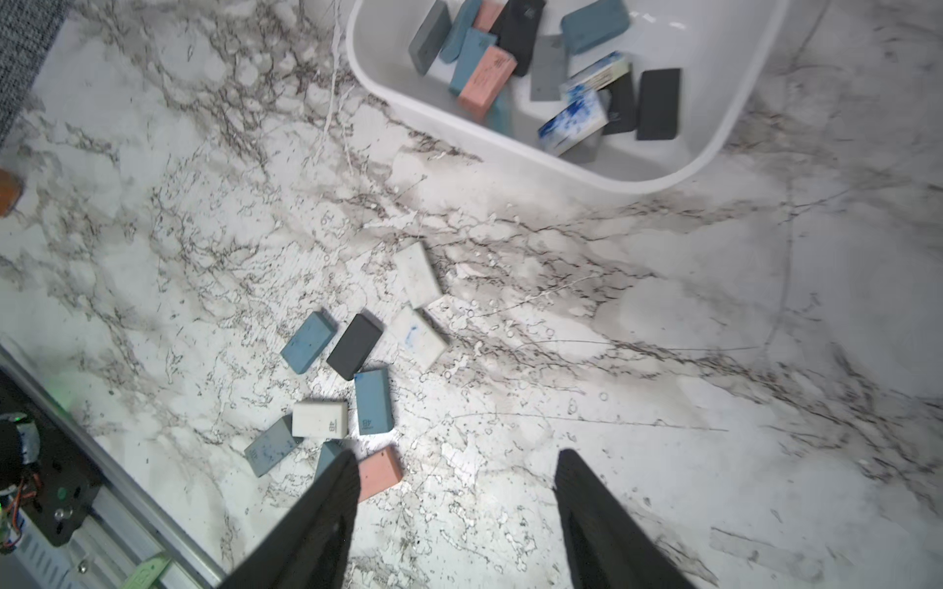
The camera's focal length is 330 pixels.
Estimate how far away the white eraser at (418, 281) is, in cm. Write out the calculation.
True span ~ 4.5 cm
Endpoints: (405, 248), (428, 304)
Span in pixels = sqrt((428 - 405)**2 + (304 - 248)**2) = 61 px
Distance = focal length * true span / span in pixels = 330 * 4.5 / 61 = 24.3 cm
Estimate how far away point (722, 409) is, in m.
0.216
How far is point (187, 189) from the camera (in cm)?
33.3
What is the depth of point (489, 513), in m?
0.239
